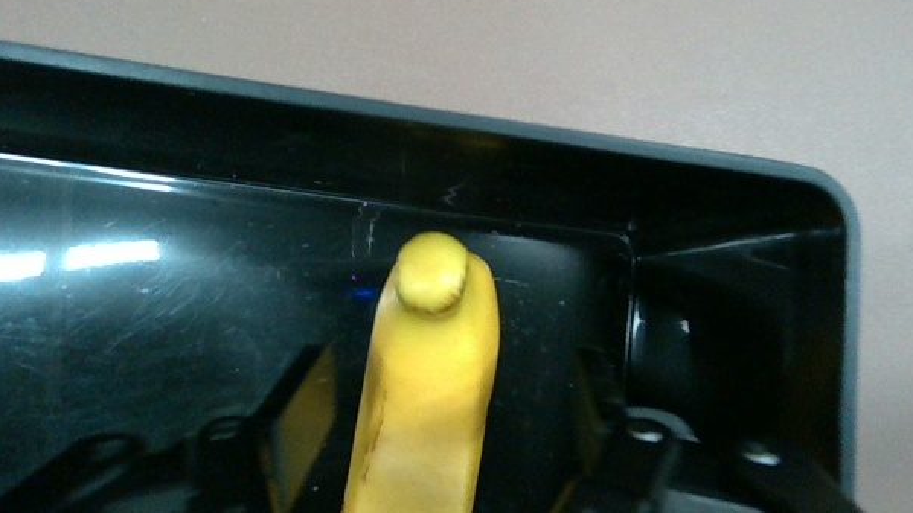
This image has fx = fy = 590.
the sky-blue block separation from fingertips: No sky-blue block in view.
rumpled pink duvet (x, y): Not in this picture.
